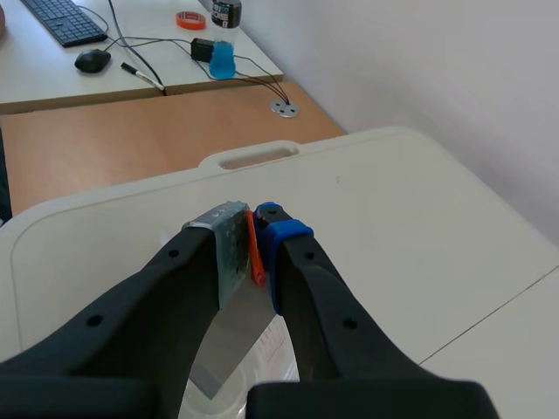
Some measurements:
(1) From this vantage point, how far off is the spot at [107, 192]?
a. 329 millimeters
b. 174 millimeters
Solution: a
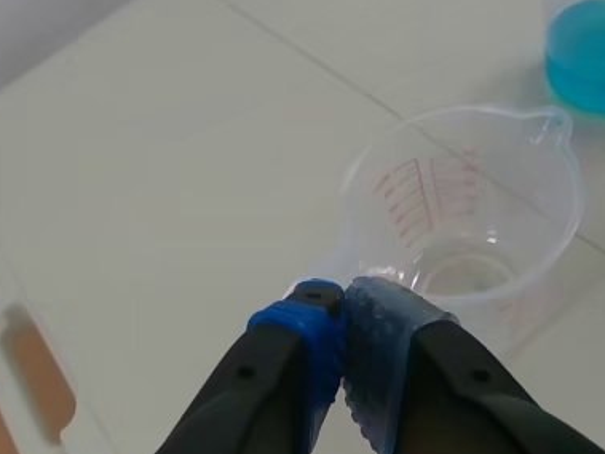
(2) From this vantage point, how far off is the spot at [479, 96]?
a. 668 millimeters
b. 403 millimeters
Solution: b
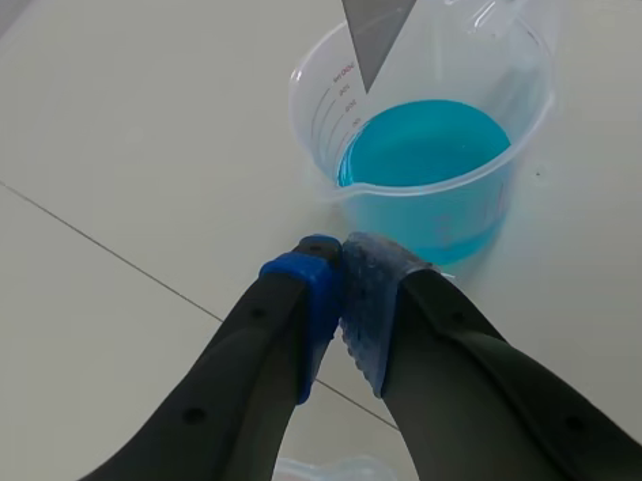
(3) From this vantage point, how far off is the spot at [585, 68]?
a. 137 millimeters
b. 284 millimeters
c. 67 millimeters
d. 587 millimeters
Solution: b
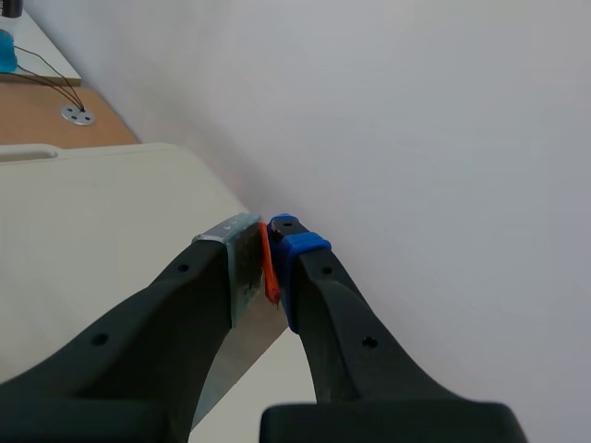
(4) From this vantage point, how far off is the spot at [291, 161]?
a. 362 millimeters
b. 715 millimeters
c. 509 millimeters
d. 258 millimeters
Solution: b
